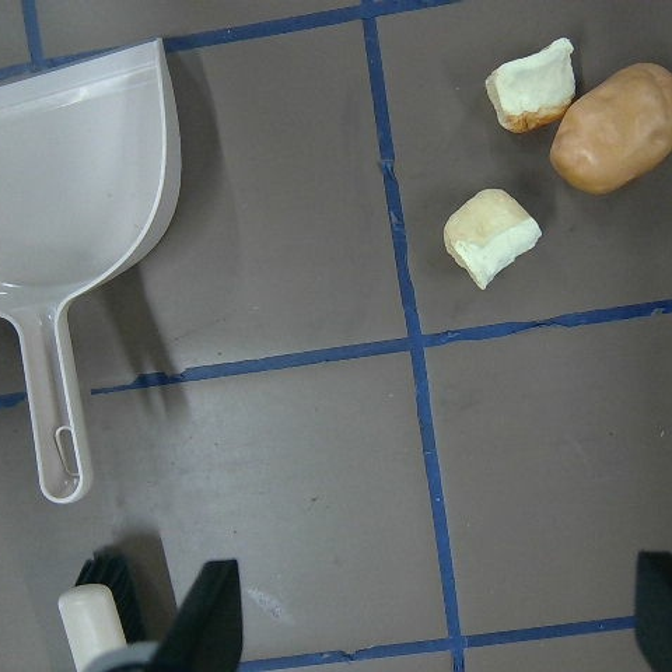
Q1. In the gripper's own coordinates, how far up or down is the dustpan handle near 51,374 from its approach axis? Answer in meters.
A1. 0.004 meters up

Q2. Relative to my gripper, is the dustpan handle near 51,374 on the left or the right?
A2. left

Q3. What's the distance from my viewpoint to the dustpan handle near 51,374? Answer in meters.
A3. 0.423 meters

